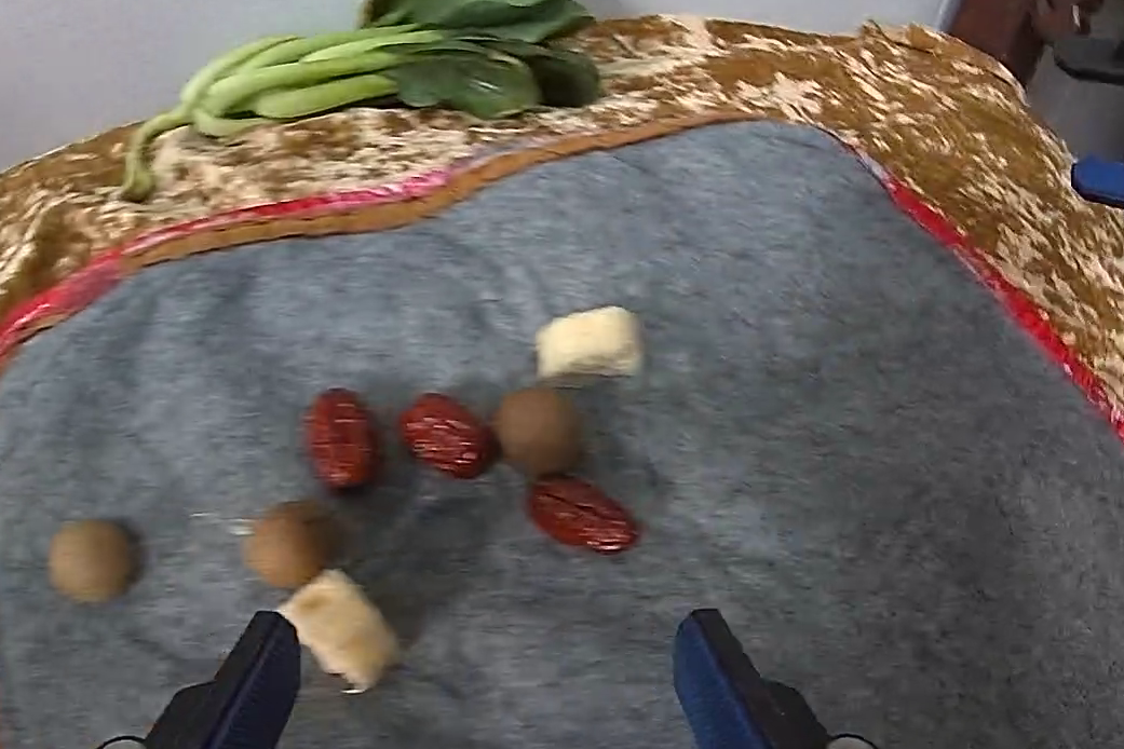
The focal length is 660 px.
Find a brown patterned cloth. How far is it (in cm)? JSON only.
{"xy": [1001, 168], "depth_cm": 29.2}
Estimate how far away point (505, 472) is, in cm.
18.8
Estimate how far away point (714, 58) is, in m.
0.322
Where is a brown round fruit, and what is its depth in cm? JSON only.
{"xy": [539, 432], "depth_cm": 17.9}
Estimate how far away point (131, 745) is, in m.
0.069
